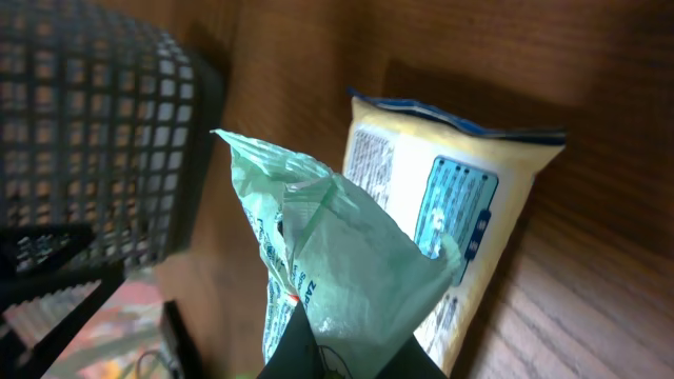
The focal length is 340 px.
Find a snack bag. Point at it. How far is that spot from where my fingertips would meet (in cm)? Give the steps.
Where the fingertips would meet: at (333, 313), depth ≈ 9.5 cm
Snack bag: at (445, 172), depth ≈ 17.2 cm
Forward = object depth − fingertip depth = 17.2 − 9.5 = 7.7 cm
Right of the fingertips ≈ 5.7 cm
Down from the fingertips ≈ -4.3 cm
Distance = √(forward² + right² + down²) = √(7.7² + 5.7² + (-4.3)²) = 10.5 cm
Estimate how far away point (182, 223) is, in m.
0.541
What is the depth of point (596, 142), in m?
0.154
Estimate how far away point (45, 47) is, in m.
0.322
